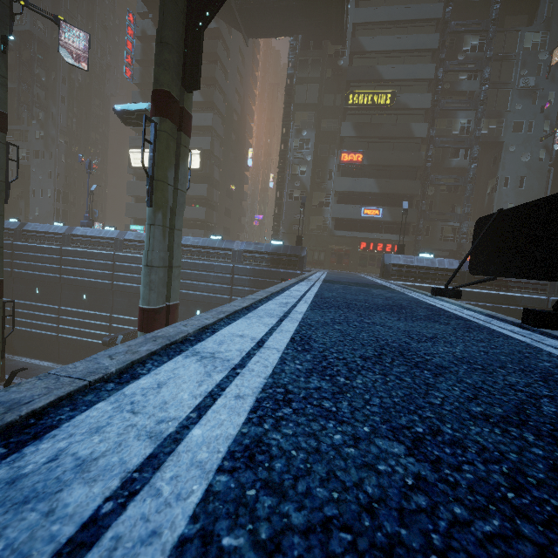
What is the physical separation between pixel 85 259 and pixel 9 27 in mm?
17471

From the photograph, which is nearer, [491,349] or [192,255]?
[491,349]

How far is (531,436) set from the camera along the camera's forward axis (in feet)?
4.42

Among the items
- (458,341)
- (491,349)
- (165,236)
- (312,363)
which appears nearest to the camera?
(312,363)

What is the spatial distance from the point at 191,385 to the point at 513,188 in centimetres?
4119

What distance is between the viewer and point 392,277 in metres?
22.4

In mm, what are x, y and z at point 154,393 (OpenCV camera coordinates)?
(-629, 580, 1412)

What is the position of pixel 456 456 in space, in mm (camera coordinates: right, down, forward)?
(728, 728, 1146)

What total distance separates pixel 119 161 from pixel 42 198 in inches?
1546

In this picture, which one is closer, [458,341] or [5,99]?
[458,341]

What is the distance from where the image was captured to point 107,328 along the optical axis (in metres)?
27.1

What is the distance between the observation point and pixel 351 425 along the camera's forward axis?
129 cm

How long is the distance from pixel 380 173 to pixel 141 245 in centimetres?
2632

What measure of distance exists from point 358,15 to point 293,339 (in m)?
41.2

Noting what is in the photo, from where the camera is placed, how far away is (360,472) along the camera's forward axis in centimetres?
101

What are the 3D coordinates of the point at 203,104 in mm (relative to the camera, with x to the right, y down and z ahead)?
(-9968, -23104, 36875)

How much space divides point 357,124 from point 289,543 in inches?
1423

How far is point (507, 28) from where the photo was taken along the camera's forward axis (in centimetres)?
3038

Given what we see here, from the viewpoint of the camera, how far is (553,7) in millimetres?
29531

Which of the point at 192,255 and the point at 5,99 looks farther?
the point at 192,255

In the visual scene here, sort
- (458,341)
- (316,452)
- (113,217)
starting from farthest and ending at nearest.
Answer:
1. (113,217)
2. (458,341)
3. (316,452)

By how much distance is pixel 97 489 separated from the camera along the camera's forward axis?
834 millimetres

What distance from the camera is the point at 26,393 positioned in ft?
4.16
